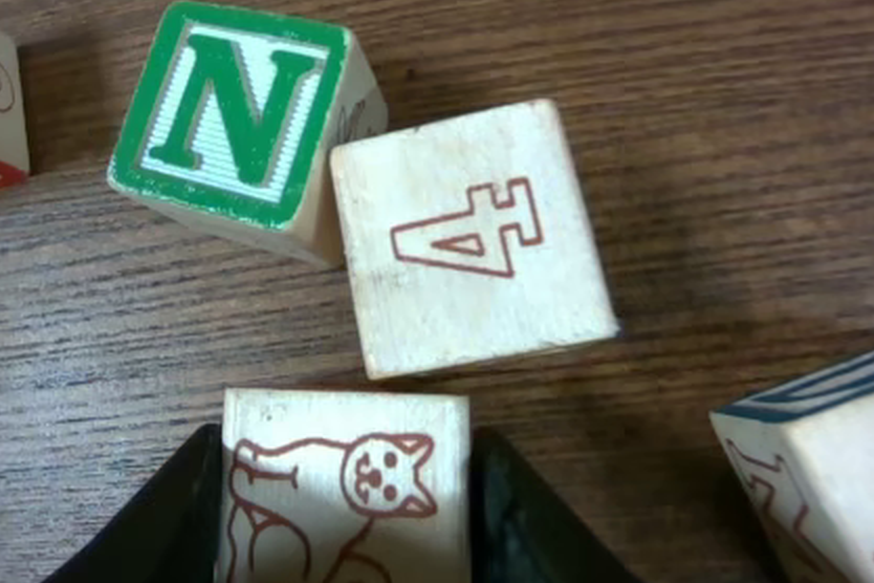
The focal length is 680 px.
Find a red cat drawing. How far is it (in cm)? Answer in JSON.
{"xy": [298, 533], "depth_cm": 8.2}
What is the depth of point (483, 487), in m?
0.081
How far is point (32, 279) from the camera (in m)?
0.132
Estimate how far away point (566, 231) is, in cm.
8.3
